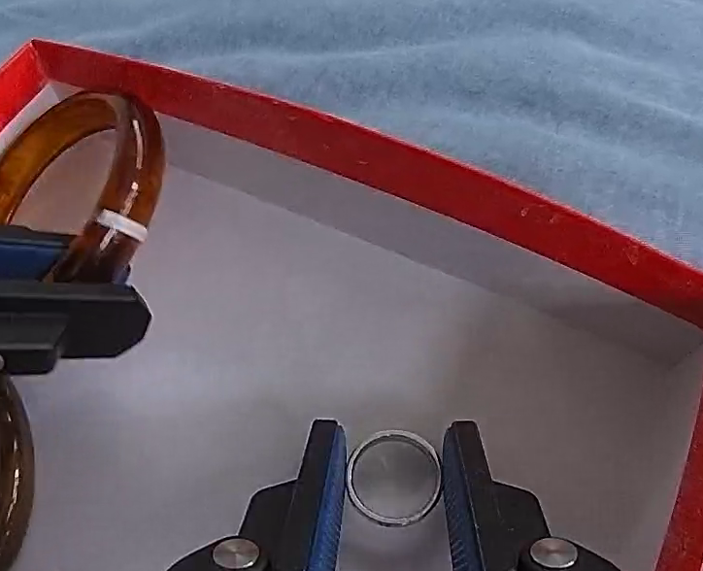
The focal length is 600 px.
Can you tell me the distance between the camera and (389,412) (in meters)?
0.128

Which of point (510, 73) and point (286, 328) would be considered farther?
point (510, 73)

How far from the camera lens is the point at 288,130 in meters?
0.133

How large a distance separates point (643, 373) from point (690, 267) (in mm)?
33

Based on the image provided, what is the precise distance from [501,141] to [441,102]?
0.024m

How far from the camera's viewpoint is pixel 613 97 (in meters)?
0.176

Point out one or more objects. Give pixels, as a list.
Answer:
- small silver ring (392, 479)

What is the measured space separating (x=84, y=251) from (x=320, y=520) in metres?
0.075

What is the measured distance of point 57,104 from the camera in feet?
0.495

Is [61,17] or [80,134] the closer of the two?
[80,134]

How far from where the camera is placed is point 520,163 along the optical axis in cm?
16.4

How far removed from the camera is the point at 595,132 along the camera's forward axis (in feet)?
0.551

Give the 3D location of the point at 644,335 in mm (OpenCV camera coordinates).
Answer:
(63, 11, 119)

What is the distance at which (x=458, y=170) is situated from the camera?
116mm

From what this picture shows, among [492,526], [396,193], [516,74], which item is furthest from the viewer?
[516,74]

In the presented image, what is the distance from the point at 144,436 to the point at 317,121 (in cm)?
8.1

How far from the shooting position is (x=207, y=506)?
12.1cm

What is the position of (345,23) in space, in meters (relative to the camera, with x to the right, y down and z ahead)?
(-0.003, -0.094, 0.202)
